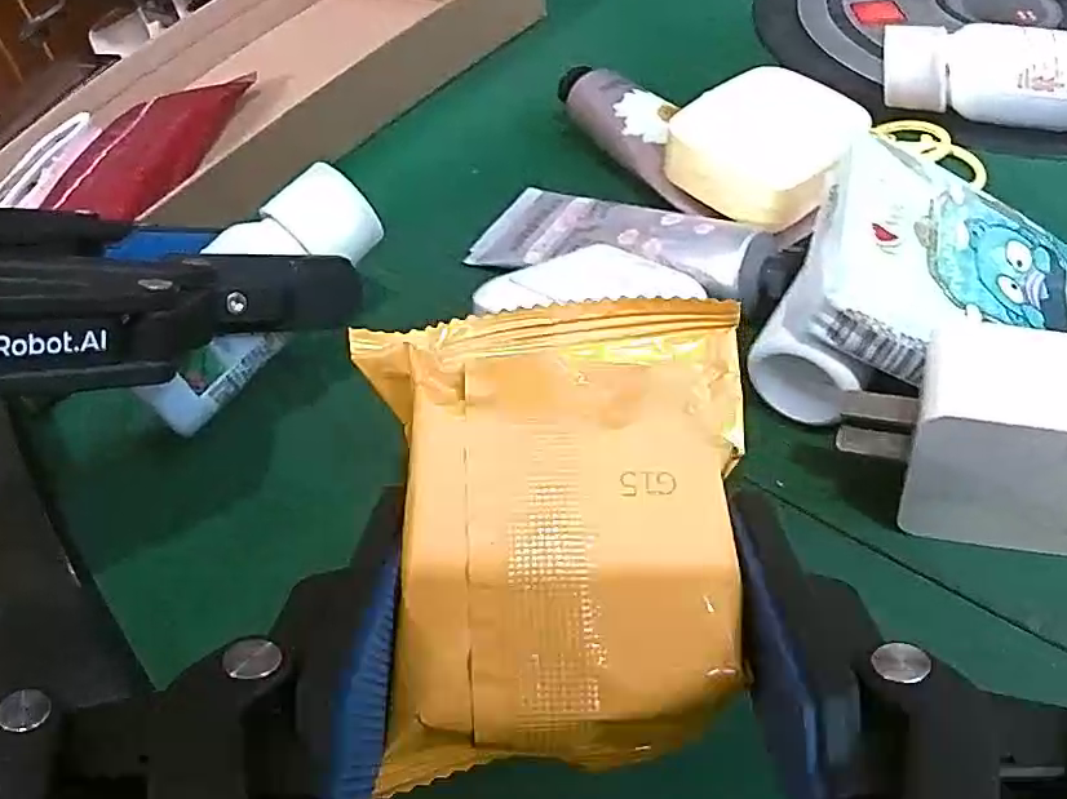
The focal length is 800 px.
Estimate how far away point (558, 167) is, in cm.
28.1
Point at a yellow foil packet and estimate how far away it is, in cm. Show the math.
Location: (567, 522)
Opposite edges: (400, 554), (733, 536)
Size in pixels = √((733 − 400)² + (554 − 536)²) = 333 px
Real size ≈ 4.4 cm
Depth = focal length × real size ÷ size in pixels = 800 × 4.4 ÷ 333 = 10.6 cm
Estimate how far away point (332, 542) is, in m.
0.189
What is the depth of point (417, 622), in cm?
9.3
